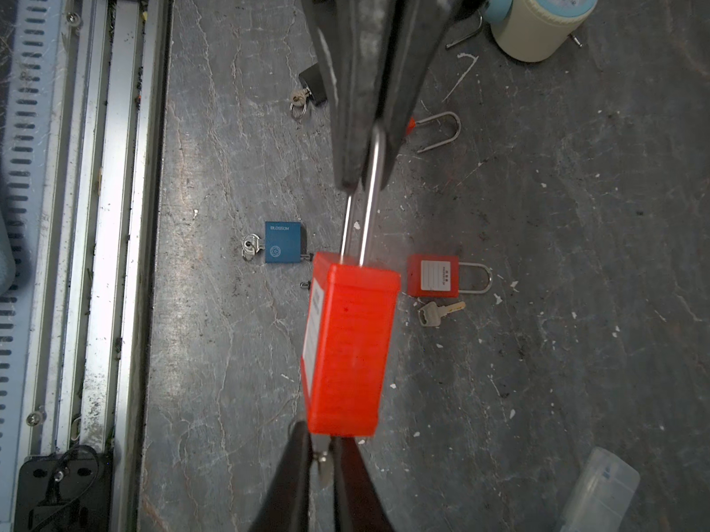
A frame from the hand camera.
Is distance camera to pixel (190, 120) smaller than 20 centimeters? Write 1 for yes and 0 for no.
0

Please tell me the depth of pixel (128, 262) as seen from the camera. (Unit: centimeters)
approximately 26.3 centimeters

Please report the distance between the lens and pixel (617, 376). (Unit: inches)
approximately 14.3 inches

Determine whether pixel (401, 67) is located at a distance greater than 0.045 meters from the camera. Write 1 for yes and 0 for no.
1

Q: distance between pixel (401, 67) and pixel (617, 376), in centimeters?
approximately 42.4 centimeters

